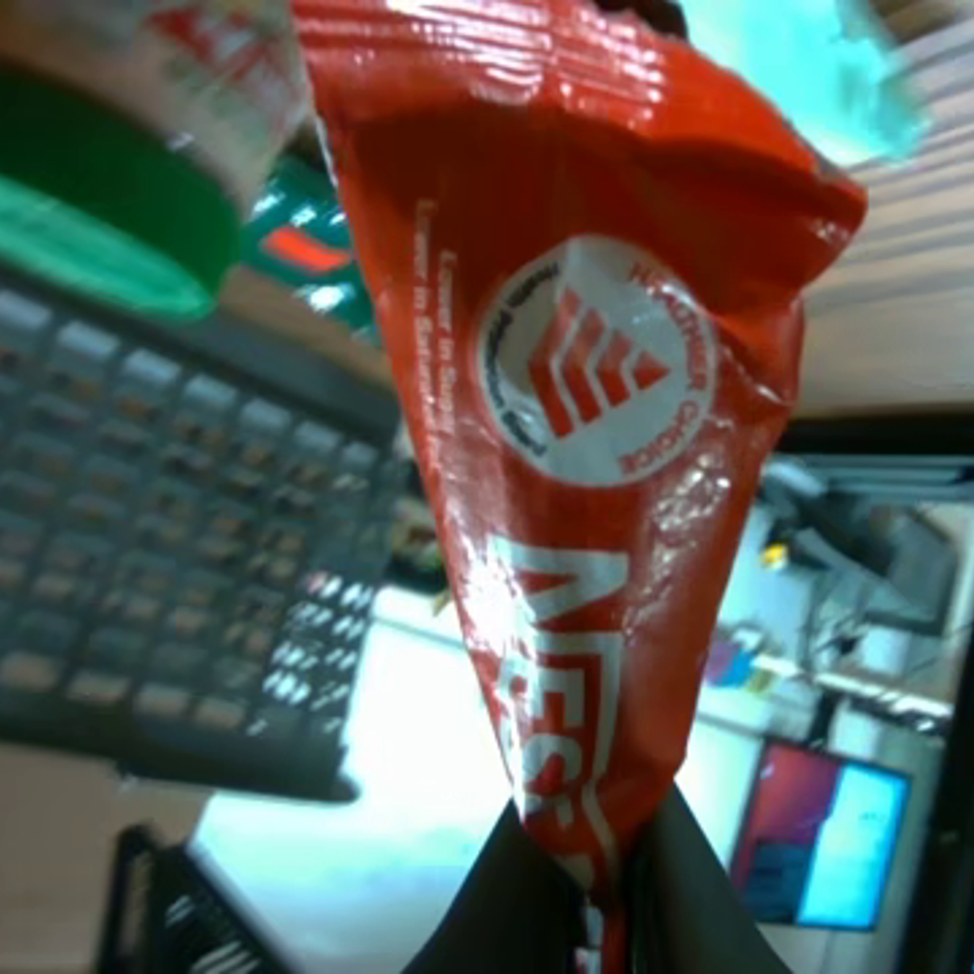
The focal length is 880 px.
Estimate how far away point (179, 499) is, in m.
0.522
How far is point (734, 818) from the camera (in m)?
1.541
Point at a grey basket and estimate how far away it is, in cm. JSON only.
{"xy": [71, 491], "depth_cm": 48.6}
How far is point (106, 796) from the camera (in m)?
0.927
